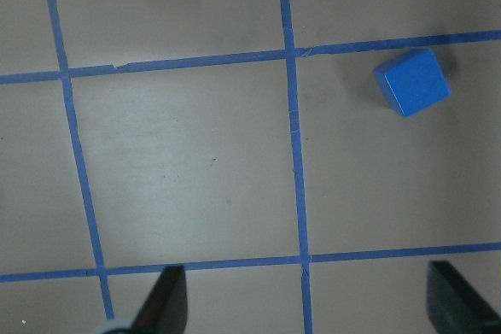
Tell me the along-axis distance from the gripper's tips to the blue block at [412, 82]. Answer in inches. 8.7 in
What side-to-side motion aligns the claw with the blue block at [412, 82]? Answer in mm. right 116 mm
